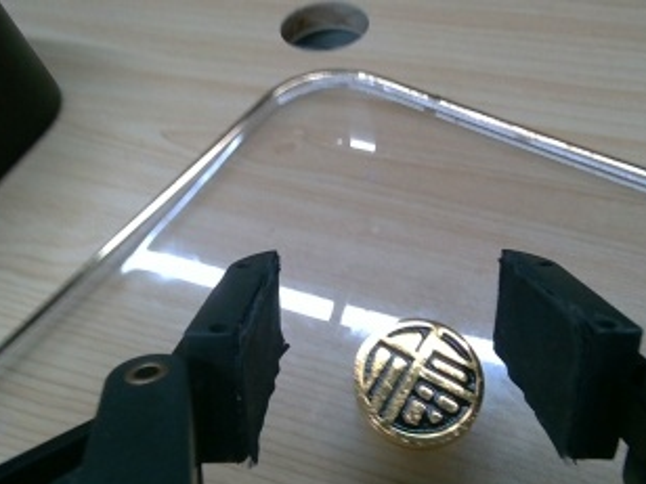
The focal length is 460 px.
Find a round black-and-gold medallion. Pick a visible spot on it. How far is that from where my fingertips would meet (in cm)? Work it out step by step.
Where the fingertips would meet: pixel (385, 277), depth: about 11.2 cm
Round black-and-gold medallion: pixel (420, 371), depth: about 12.9 cm
Forward = object depth - fingertip depth = 12.9 - 11.2 = 1.7 cm
Right of the fingertips: about 1.1 cm
Down from the fingertips: about 2.8 cm
Straight-line distance = sqrt(forward^2 + right^2 + down^2) = sqrt(1.7^2 + 1.1^2 + 2.8^2) = 3.5 cm
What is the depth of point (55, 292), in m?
0.171
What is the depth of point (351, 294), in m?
0.163
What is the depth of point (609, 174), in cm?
18.6
